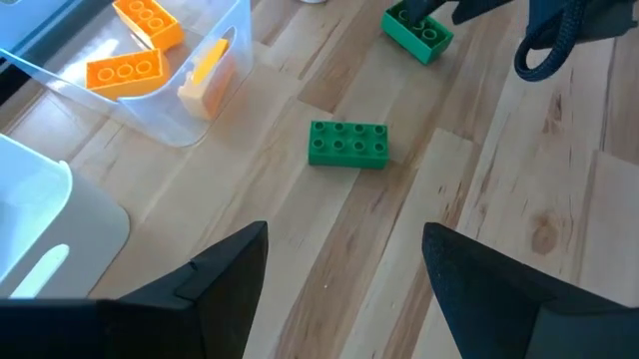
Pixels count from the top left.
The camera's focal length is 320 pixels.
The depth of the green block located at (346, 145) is 262 mm.
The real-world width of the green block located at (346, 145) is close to 35 mm.
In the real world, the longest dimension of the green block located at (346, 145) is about 62 mm.
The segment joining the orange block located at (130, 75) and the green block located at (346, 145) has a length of 198 mm.
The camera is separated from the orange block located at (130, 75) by 278 mm.
